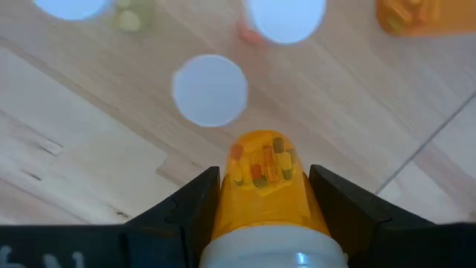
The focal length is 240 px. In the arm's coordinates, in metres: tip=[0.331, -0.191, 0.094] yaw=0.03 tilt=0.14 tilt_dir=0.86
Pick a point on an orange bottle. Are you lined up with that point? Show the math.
Orange bottle: pixel (259, 185)
Where the gripper would land: (263, 176)
Offset right in the image ≈ -0.006 m
Offset up in the image ≈ 0.006 m (as if seen from straight overhead; perspective puts the point's pixel below the landing spot)
Image right, in the arm's axes = (cos(yaw), sin(yaw)) = (cos(0.03), sin(0.03)) = (1.000, 0.030)
Image up, in the arm's axes = (-sin(yaw), cos(yaw)) = (-0.030, 1.000)
Move = offset right × image right + offset up × image up = -0.006 × (1.000, 0.030) + 0.006 × (-0.030, 1.000) = (-0.006, 0.006) m
New position = tip + move = (0.331, -0.191) + (-0.006, 0.006) = (0.325, -0.185) m
Length of the move = √((-0.006)² + 0.006²) = 0.008 m
Lined up (within 0.02 m)? 0.008 < 0.02, so yes
